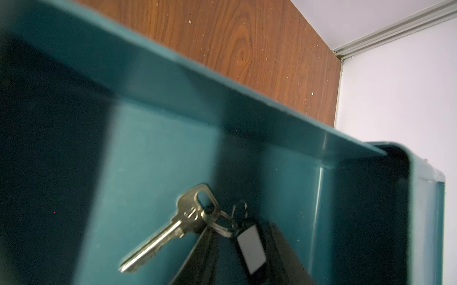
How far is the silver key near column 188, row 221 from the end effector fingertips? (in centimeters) 2.8 cm
